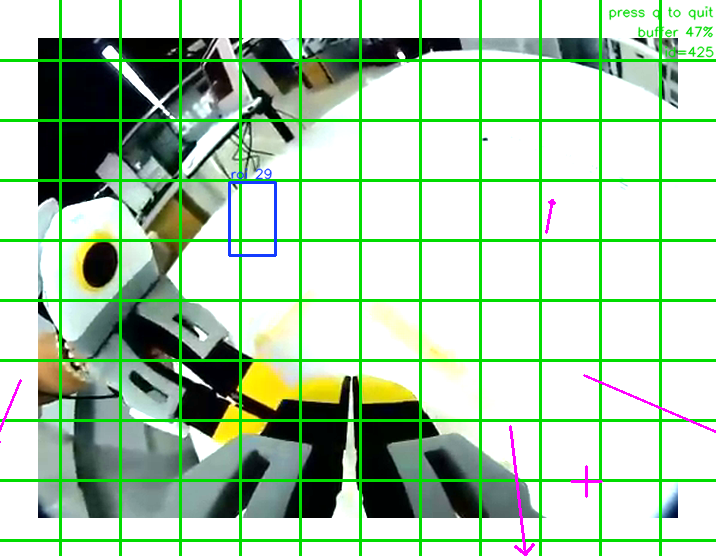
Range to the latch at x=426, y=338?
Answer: 206 millimetres
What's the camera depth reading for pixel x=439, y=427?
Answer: 164 millimetres
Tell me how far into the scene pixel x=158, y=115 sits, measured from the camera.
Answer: 3254 millimetres
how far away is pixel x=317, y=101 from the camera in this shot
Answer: 3555 millimetres
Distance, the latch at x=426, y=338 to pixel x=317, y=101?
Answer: 4609 millimetres
